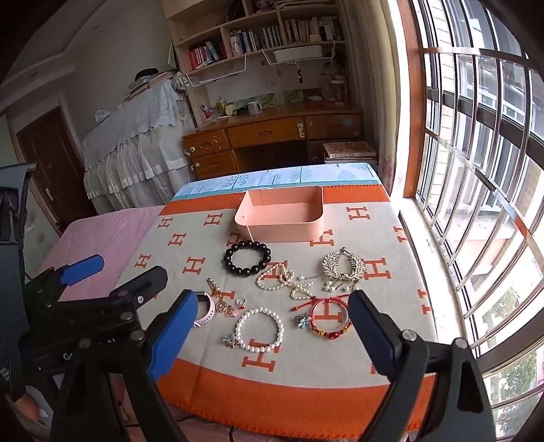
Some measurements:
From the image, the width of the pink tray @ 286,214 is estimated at 18.7 cm.
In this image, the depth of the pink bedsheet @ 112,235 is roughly 84.9 cm.
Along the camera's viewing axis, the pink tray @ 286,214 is 46.2 cm out.
